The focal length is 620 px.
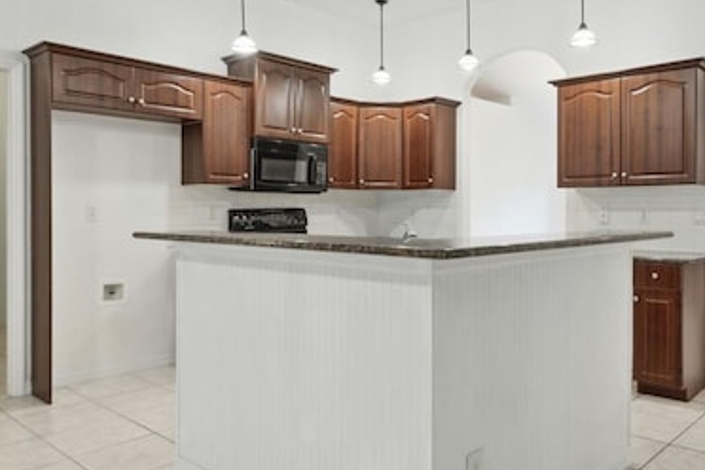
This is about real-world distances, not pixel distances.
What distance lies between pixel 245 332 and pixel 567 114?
10.8ft

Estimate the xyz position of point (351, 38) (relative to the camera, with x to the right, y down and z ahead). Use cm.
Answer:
(1, -201, 628)

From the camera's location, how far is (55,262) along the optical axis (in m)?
4.45

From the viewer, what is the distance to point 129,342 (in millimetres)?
4843

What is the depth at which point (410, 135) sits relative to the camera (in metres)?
5.93

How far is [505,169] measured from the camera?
783 centimetres

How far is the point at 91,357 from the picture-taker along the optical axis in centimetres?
465

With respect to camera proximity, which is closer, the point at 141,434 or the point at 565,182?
the point at 141,434

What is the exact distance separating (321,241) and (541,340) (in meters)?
0.91

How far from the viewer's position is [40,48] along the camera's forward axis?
4.07 meters

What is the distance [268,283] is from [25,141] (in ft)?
9.07

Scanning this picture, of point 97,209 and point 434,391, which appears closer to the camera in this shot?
point 434,391

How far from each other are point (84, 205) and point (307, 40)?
2.61m

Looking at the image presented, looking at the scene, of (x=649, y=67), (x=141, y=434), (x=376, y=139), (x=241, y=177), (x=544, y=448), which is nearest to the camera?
(x=544, y=448)

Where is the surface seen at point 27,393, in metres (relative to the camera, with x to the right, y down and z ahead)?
(-2.15, 1.05, 4.34)

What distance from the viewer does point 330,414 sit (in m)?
2.14

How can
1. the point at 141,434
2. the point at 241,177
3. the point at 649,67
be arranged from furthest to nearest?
the point at 241,177 → the point at 649,67 → the point at 141,434

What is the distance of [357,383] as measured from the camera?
2040 mm

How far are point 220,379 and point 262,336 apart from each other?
39cm

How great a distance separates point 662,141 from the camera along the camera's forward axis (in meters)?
4.11

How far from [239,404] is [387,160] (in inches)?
151

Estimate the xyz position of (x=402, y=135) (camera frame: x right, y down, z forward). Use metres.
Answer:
(0.50, -0.97, 5.98)

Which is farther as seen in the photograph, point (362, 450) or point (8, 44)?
point (8, 44)
